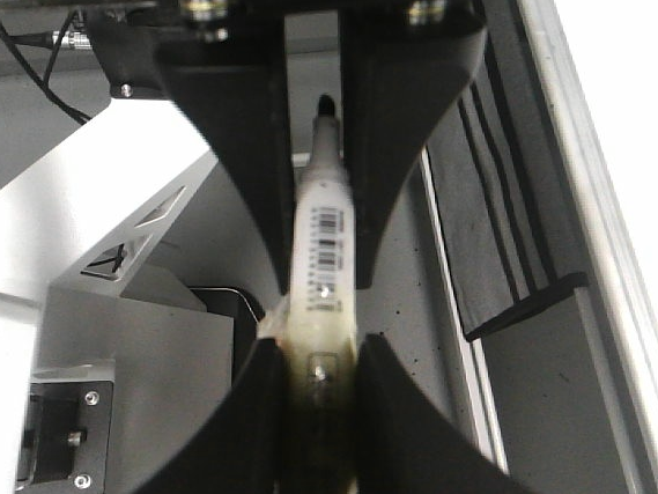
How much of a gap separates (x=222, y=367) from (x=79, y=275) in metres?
0.424

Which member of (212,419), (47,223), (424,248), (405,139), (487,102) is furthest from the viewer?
(424,248)

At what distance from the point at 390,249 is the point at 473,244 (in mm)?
568

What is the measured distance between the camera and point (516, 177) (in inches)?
20.37

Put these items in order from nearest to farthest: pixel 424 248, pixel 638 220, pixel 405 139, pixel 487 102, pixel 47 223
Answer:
pixel 405 139 < pixel 638 220 < pixel 47 223 < pixel 487 102 < pixel 424 248

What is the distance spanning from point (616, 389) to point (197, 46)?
34.5 cm

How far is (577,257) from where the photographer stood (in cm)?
43.4

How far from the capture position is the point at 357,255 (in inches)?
5.35

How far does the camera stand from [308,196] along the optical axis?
12.4 cm

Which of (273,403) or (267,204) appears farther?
(267,204)

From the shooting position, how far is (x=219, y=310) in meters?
1.029

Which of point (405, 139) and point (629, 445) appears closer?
point (405, 139)

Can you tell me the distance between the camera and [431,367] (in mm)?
1141

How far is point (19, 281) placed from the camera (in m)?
0.469

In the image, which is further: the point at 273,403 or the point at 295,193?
the point at 295,193

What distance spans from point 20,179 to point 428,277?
88.1cm

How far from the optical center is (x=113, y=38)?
0.403 meters

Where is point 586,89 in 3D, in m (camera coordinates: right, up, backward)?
(0.162, 0.099, -0.356)

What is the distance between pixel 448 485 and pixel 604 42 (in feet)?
1.190

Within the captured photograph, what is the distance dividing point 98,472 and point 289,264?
0.283 m

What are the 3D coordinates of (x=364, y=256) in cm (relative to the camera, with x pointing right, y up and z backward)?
(0.9, -0.2, -13.7)

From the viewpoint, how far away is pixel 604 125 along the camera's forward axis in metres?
0.346

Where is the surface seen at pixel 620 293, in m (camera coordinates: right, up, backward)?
(0.163, -0.026, -0.322)
